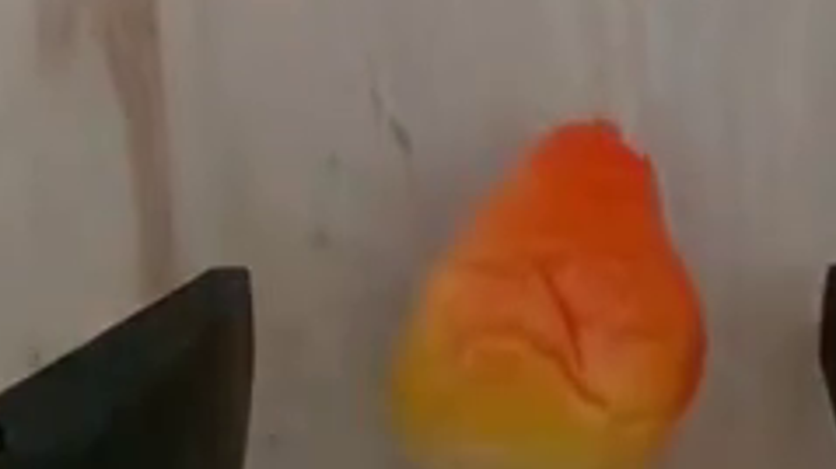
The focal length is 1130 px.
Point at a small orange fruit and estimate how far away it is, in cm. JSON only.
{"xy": [554, 337], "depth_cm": 9.1}
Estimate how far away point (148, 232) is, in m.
0.12
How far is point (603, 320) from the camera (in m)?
0.09
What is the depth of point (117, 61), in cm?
11.9
